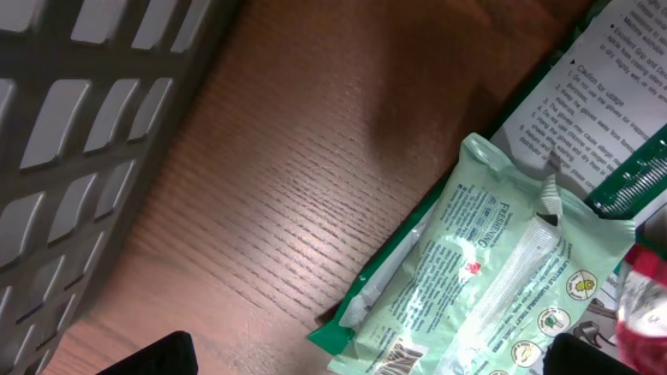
Input: In your own frame, how far and which ways do you need to move to touch the barcode seen at (394, 370) (mm)?
Output: right 14mm, down 72mm and forward 60mm
Input: Measure the gap from the fingertips to the packet seen at (514, 256). Answer in mm.
Output: 90mm
